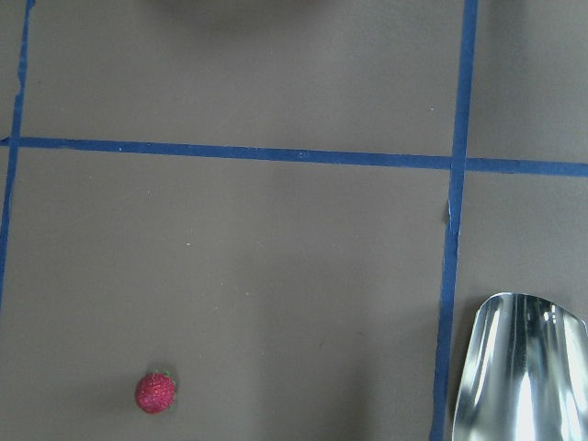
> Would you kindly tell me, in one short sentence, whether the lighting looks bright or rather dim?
The lighting looks rather dim and soft.
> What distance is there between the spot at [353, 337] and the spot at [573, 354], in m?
0.156 m
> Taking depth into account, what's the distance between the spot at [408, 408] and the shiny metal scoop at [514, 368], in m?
0.083 m
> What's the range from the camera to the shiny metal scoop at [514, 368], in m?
0.305 m
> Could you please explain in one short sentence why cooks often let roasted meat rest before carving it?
Resting helps the meat keep more of its juices when it is cut.
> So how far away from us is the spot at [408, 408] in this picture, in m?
0.326 m
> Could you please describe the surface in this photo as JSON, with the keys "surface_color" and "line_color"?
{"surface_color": "gray", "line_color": "blue"}
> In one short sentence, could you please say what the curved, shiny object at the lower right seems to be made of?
It seems to be made of polished metal.
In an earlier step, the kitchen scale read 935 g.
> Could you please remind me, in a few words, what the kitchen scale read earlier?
935 g
